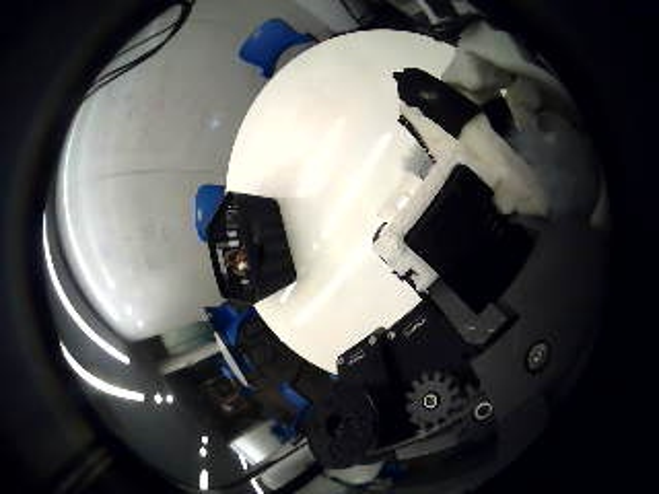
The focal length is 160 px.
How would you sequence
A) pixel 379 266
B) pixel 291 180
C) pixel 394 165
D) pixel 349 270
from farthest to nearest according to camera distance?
pixel 291 180
pixel 349 270
pixel 379 266
pixel 394 165

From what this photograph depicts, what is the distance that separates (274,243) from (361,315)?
0.892 feet

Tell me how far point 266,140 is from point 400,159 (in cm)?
43.0

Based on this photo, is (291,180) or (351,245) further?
(291,180)

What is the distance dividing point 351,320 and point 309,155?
15.91 inches

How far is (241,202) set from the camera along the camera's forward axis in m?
0.326

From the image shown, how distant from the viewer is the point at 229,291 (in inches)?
21.56

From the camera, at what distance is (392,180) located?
0.802 ft

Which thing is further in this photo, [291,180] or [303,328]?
[303,328]

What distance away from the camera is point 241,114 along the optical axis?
3.953 ft

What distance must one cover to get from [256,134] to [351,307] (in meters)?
0.646

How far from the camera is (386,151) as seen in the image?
239 mm

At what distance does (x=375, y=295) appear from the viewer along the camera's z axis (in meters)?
0.295

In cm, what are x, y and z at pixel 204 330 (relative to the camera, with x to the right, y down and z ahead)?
(-367.9, 262.3, 347.1)

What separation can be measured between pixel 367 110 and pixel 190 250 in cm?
270.6

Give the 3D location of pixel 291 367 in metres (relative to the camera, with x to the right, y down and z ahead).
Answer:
(-0.574, 2.002, 2.038)

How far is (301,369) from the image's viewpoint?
1.549m

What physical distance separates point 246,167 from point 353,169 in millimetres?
466

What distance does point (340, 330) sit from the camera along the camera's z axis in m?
0.362

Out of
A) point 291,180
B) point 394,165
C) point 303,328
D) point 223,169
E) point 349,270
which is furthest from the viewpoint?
point 223,169

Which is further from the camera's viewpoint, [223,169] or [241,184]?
[223,169]

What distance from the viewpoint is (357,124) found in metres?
0.259

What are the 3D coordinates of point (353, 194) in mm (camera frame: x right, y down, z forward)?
(51, -96, 293)
